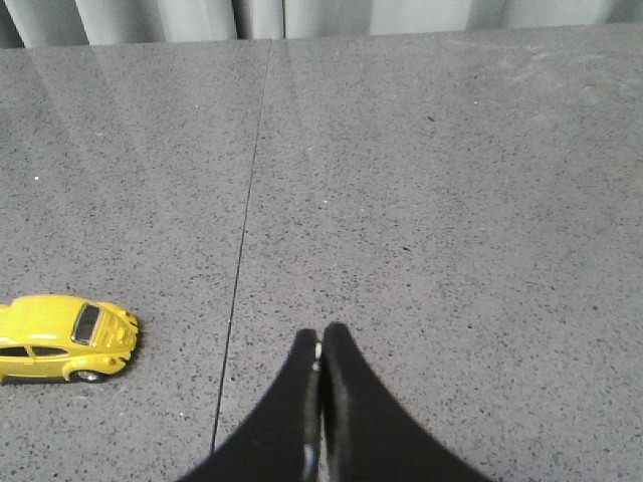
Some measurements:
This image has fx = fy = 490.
Q1. What distance is point (241, 212) from the camera at?
A1. Maybe 39.7 centimetres.

Q2. What's the camera depth reading for point (146, 149)?
A2. That's 46.2 centimetres.

Q3. whats closer to the camera point (241, 337) or point (399, 60)
A3. Should be point (241, 337).

Q4. Compute the depth of point (638, 391) in camera coordinates.
A4. Roughly 28.1 centimetres from the viewpoint.

Q5. how far apart point (241, 212) and point (399, 60)
A5. Around 28.7 centimetres, point to point.

Q6. How far back from the lens is point (96, 287)?
A6. Roughly 35.0 centimetres from the viewpoint.

